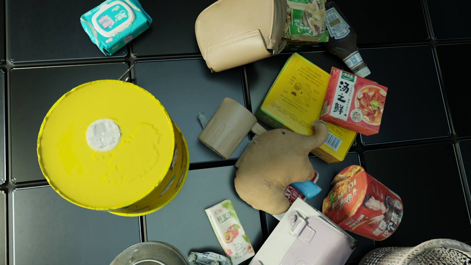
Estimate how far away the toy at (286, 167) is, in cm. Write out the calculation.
Edges: (320, 120), (257, 210)
Real size: about 22.0 cm
Size in the image = sqrt((320 - 257)^2 + (210 - 120)^2) = 110 px
Focal length: about 340 px
Depth = focal length * real size / size in the image = 340 * 22.0 / 110 = 68.0 cm
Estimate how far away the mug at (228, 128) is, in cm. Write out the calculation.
Edges: (248, 110), (216, 153)
Real size: about 11.4 cm
Size in the image = sqrt((248 - 216)^2 + (153 - 110)^2) = 54 px
Depth = focal length * real size / size in the image = 340 * 11.4 / 54 = 71.8 cm
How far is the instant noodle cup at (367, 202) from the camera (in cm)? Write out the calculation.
Edges: (331, 182), (395, 231)
Real size: about 16.7 cm
Size in the image = sqrt((395 - 331)^2 + (231 - 182)^2) = 81 px
Depth = focal length * real size / size in the image = 340 * 16.7 / 81 = 70.1 cm
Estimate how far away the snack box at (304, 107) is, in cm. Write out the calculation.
Edges: (272, 83), (355, 136)
Real size: about 21.9 cm
Size in the image = sqrt((355 - 272)^2 + (136 - 83)^2) = 98 px
Depth = focal length * real size / size in the image = 340 * 21.9 / 98 = 76.0 cm
